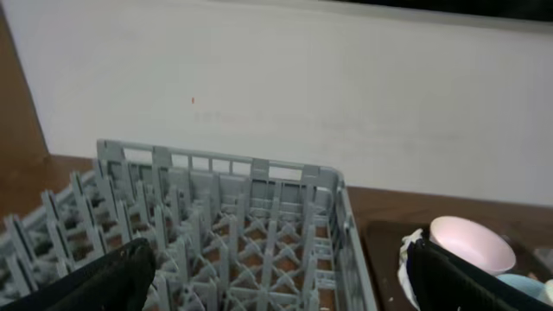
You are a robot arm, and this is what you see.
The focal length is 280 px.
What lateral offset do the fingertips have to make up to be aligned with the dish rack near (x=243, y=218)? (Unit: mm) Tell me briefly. My estimate is 61 mm left.
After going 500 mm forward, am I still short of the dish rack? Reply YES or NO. NO
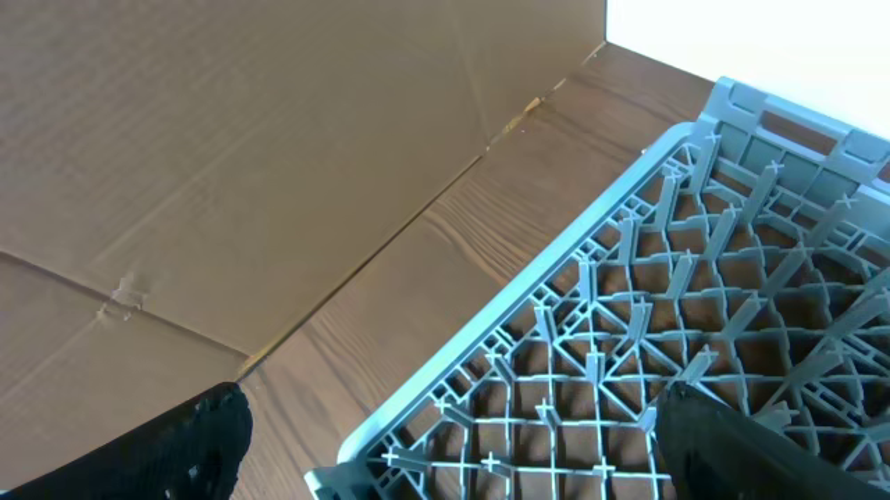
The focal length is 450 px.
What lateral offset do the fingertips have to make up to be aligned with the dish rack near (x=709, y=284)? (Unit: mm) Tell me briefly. My estimate is 239 mm right.
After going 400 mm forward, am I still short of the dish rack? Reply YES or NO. NO
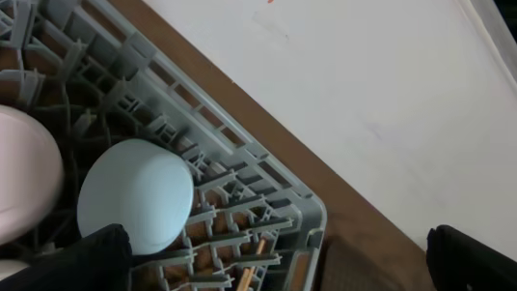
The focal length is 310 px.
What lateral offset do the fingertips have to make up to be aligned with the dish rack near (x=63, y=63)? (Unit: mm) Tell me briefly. My estimate is 235 mm left.
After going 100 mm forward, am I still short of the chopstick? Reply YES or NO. YES
